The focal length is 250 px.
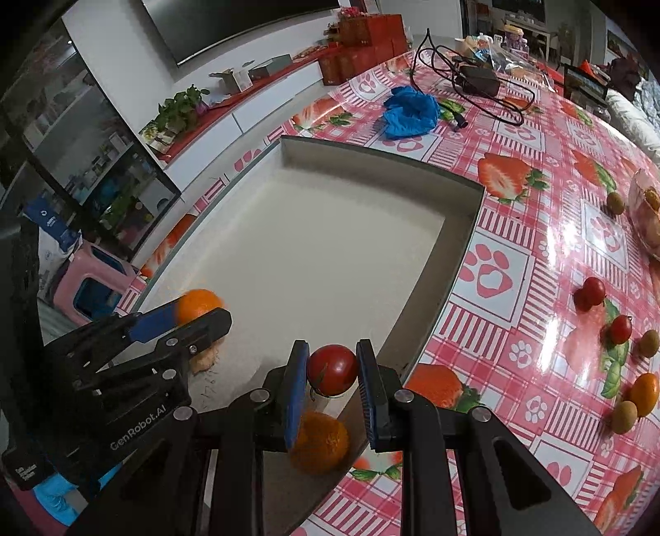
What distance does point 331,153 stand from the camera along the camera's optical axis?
21.8 cm

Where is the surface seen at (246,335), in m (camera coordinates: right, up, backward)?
(-0.063, -0.040, -0.176)

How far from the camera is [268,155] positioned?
0.759ft

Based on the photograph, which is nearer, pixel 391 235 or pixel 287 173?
pixel 391 235

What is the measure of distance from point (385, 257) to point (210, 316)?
12.4cm

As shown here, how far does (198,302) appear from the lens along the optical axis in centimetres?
14.8

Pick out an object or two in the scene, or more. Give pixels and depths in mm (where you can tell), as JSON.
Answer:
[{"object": "blue glove", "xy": [411, 111], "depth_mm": 256}, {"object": "red tomato", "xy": [332, 368], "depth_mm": 104}, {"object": "orange", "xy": [646, 394]}]

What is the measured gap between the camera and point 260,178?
0.239m

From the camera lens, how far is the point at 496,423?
0.186ft

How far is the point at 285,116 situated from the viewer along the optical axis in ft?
4.655

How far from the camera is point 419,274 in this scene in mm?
168

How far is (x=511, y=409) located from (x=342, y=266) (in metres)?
0.154

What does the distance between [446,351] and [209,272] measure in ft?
0.662

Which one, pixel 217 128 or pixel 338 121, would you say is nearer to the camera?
pixel 338 121

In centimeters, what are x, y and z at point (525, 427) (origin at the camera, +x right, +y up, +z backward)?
(12.1, -9.2, -10.5)

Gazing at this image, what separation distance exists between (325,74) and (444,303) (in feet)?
7.313

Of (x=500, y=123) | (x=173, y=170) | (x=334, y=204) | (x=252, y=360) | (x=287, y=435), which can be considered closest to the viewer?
(x=287, y=435)

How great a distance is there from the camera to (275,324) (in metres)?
0.175
